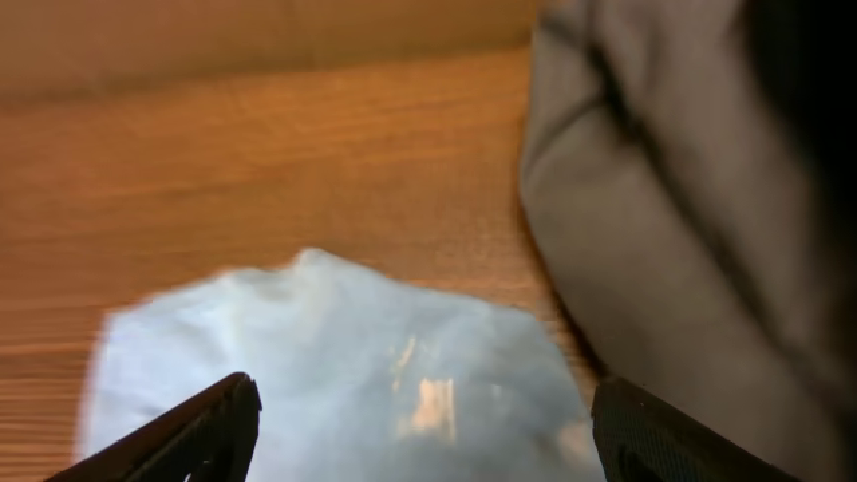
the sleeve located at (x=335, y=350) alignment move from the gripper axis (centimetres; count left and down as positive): +3.8, +4.9
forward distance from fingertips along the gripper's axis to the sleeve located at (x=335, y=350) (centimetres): 7.7
